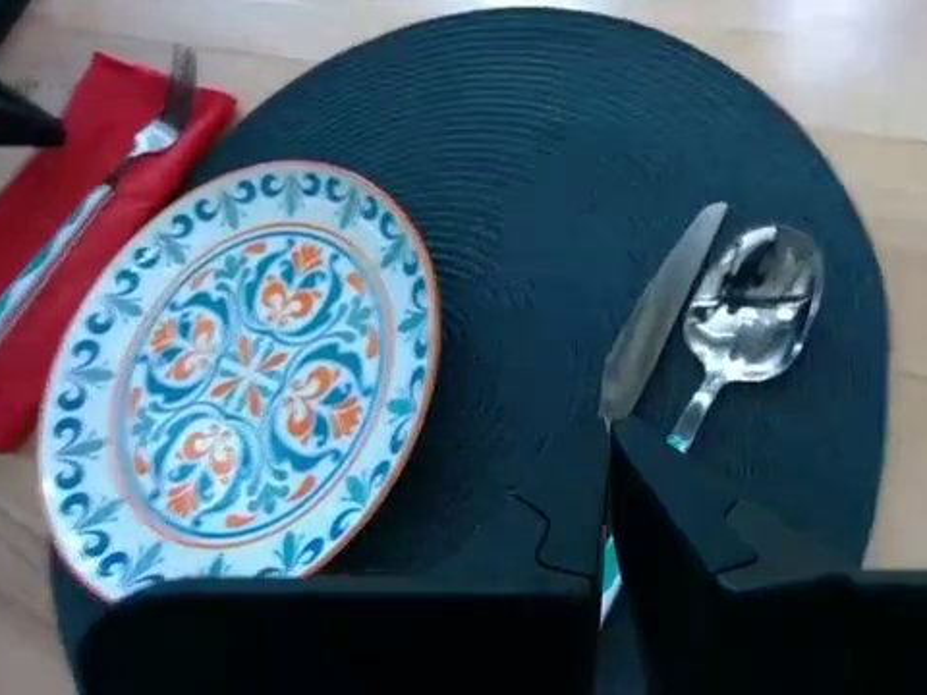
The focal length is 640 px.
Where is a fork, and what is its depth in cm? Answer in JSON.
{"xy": [155, 136], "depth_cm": 36.3}
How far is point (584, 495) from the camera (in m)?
0.08
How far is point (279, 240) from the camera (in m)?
0.30
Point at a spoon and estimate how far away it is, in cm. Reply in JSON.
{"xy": [752, 307], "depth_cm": 21.2}
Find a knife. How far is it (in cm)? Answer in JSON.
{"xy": [636, 348], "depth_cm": 24.3}
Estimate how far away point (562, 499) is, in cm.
7.5
